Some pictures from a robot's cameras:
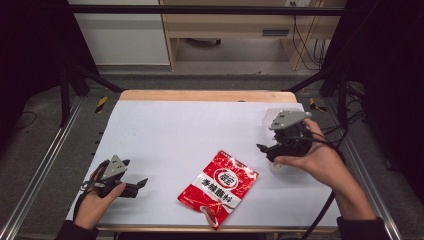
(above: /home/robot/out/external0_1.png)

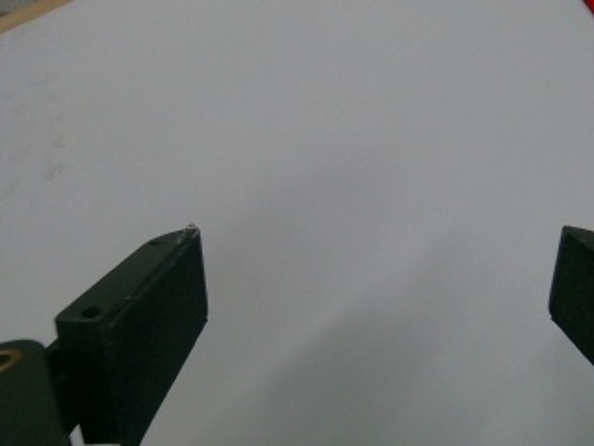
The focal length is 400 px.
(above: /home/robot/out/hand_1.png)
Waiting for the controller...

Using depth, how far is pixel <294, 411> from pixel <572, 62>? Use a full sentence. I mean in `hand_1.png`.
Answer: Pixel <572, 62> lies at a distance from pixel <294, 411> of about 212 mm.
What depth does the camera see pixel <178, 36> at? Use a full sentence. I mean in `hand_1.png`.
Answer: By my estimate, pixel <178, 36> is 280 mm from the camera.
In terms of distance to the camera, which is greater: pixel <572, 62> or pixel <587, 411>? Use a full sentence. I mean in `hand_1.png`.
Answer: Seen from the camera, of pixel <572, 62> and pixel <587, 411> the further one is pixel <572, 62>.
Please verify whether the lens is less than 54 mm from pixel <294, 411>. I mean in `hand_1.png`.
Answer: No
